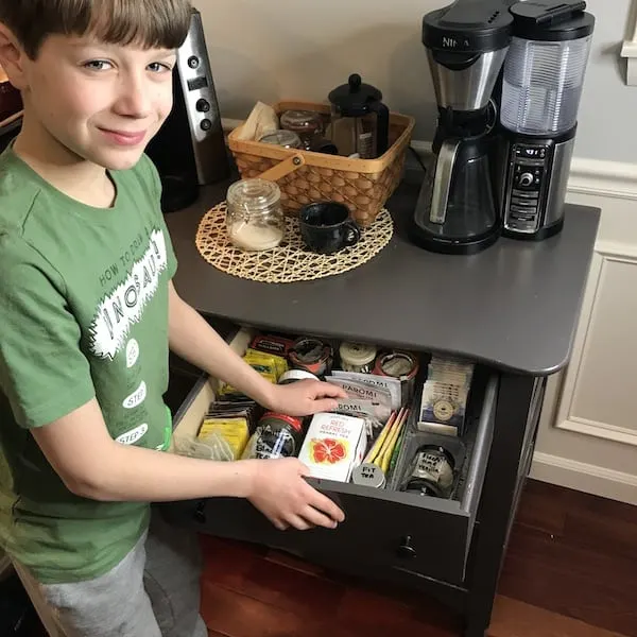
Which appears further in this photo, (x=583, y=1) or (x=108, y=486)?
(x=583, y=1)

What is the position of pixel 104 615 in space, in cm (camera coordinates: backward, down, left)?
(-100, 40, 29)

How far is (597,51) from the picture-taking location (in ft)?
3.92

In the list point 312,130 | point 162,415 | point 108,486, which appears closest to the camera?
point 108,486

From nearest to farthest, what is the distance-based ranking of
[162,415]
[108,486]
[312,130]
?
[108,486], [162,415], [312,130]

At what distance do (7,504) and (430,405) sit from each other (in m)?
0.59

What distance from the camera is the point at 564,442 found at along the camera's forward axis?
1.64 meters

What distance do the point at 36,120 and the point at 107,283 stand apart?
185 millimetres

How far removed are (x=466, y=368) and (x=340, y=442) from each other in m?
0.22

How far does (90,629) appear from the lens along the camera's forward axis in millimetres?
1008

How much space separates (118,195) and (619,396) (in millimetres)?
1109

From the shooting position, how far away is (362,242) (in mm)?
1255

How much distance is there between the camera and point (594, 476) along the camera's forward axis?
65.1 inches

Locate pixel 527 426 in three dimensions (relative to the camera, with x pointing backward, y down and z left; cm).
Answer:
(-108, 16, -30)

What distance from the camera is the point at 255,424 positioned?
3.73ft

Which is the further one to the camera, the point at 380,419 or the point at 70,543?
the point at 380,419

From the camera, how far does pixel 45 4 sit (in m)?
0.65

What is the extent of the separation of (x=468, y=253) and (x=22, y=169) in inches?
27.8

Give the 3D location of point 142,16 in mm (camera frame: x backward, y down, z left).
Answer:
(-693, -281, 163)

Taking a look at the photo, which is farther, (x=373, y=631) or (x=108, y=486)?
(x=373, y=631)

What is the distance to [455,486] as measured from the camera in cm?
104

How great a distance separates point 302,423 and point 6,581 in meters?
0.78

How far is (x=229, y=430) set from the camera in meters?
1.09
